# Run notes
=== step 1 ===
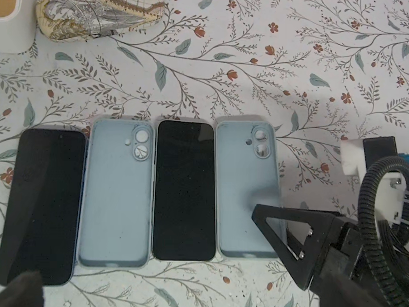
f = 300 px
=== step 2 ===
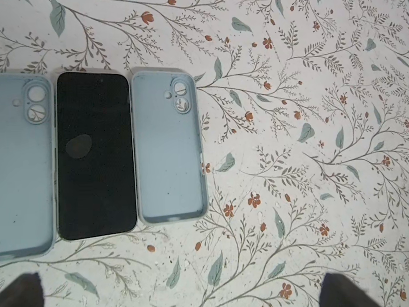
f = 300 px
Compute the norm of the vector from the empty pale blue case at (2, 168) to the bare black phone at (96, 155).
Around 0.077 m.

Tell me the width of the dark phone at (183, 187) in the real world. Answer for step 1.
Best guess: 0.070 m.

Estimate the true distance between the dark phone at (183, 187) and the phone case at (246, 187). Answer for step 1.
It comes to 0.077 m.

